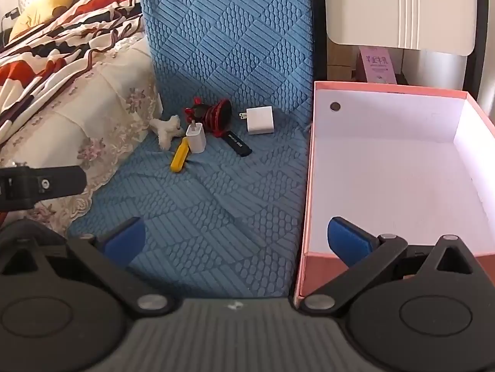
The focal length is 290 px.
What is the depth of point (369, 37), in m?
0.424
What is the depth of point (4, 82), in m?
0.485
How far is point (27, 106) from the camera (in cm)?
41.5
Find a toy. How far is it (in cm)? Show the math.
Location: (166, 129)
Endpoints: (157, 135), (180, 124)
Size in pixels = √((180 - 157)² + (135 - 124)²) = 25 px
True size ≈ 5.5 cm
Depth = focal length · true size / size in pixels = 290 · 5.5 / 25 = 63.8 cm
